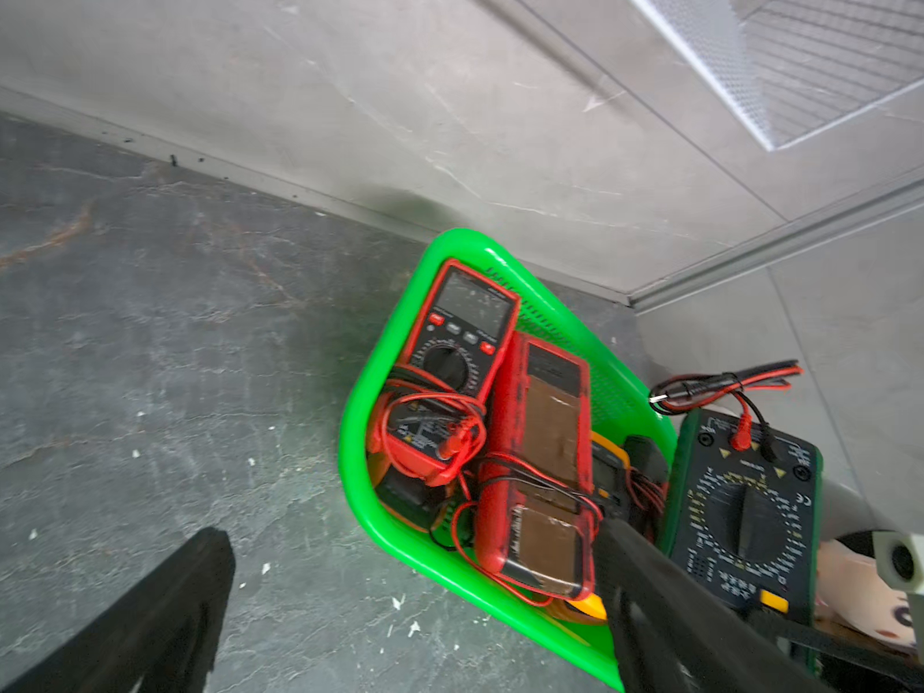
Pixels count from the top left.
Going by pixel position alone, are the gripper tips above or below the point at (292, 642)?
above

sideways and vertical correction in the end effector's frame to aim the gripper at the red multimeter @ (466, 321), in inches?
1.7 inches to the right / 1.9 inches down

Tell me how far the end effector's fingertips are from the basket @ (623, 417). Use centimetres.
approx. 44.3 centimetres

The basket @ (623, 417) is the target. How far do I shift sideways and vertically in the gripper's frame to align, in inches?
9.8 inches to the right / 8.0 inches down

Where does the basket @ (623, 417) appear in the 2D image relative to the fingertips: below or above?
above

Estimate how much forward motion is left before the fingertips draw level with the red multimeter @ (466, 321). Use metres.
approx. 0.223 metres

